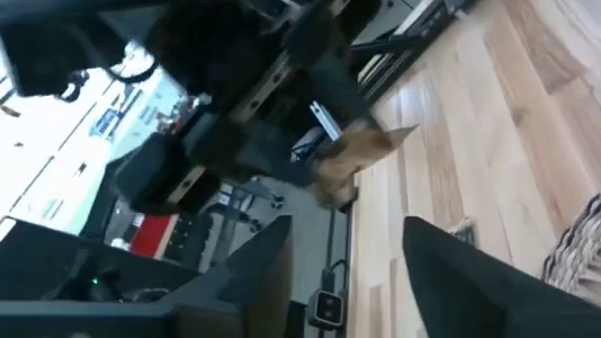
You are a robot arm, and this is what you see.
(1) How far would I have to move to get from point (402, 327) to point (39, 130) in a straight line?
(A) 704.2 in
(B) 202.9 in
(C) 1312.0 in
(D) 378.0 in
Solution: (B) 202.9 in
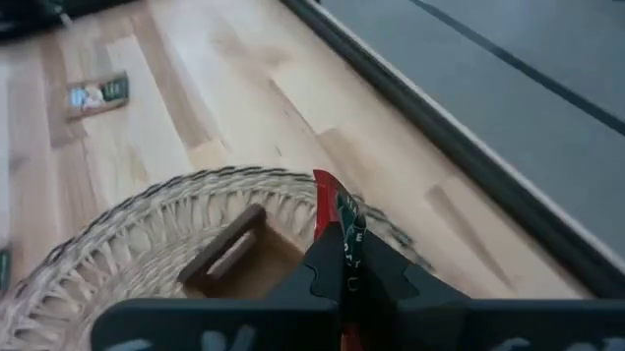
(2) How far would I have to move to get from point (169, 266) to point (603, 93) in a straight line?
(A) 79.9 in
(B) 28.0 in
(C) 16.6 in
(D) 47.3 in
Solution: (A) 79.9 in
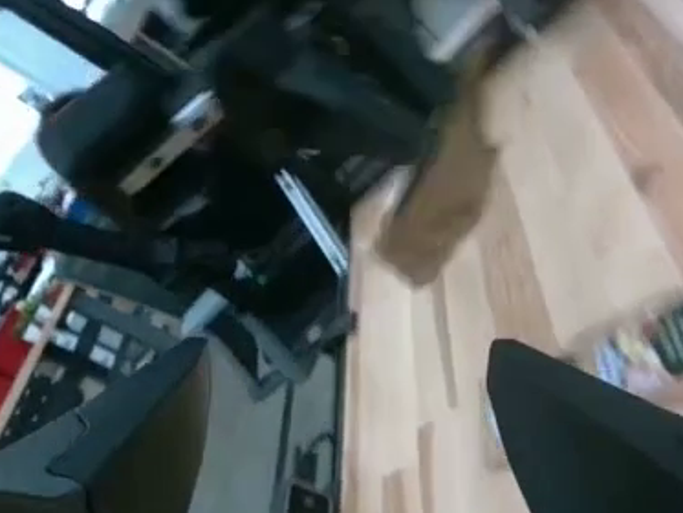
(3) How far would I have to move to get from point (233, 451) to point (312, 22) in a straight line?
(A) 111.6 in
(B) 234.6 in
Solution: (A) 111.6 in
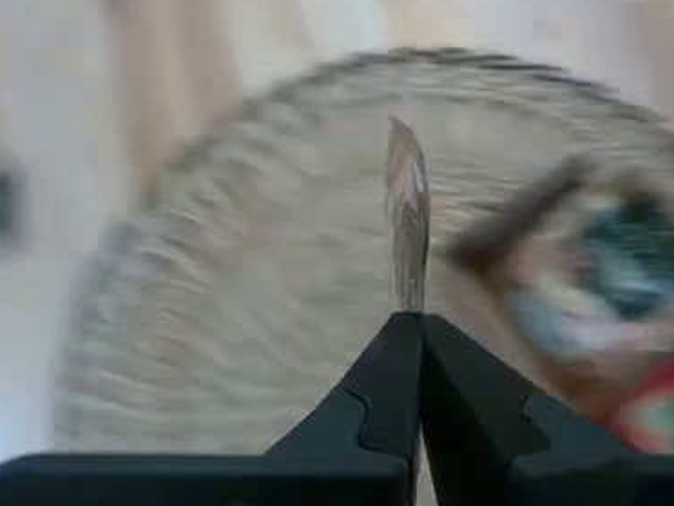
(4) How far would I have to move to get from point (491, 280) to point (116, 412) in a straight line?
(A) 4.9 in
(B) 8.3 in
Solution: (B) 8.3 in
